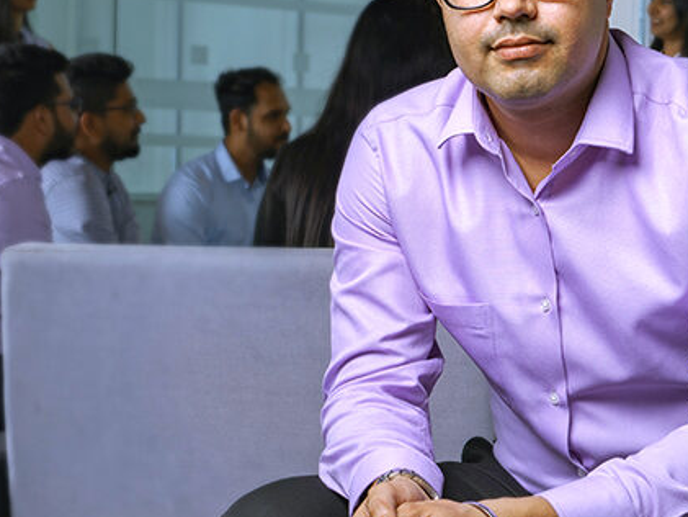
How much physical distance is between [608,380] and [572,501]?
0.22 m

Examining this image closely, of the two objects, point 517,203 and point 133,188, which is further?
point 133,188

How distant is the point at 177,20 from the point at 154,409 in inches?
136

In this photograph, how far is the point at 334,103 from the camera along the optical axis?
2.88 meters

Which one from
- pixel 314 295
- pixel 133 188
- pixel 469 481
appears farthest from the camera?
pixel 133 188

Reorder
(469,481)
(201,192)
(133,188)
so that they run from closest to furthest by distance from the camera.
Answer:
(469,481) < (201,192) < (133,188)

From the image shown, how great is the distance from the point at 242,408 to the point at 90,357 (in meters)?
0.27

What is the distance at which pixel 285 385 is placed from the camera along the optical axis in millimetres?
2533

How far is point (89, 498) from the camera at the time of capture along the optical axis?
265 centimetres

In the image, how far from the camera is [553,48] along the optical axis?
1642mm

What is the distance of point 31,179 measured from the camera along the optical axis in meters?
3.26

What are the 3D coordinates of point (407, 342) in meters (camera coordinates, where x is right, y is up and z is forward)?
(0.07, -0.09, 1.78)

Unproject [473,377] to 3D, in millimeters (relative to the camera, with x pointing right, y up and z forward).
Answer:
(193, -177, 2483)

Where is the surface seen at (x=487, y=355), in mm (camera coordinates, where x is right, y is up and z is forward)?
(151, -102, 1748)

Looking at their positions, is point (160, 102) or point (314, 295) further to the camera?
point (160, 102)

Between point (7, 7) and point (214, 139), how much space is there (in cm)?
127

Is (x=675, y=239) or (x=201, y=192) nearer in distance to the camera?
(x=675, y=239)

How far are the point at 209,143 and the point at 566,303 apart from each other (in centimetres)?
434

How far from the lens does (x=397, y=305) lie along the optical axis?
1777 mm

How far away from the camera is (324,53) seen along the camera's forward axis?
6193 millimetres

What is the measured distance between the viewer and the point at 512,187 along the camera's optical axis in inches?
67.5

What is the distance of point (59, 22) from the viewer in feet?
18.4

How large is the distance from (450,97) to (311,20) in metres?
4.45
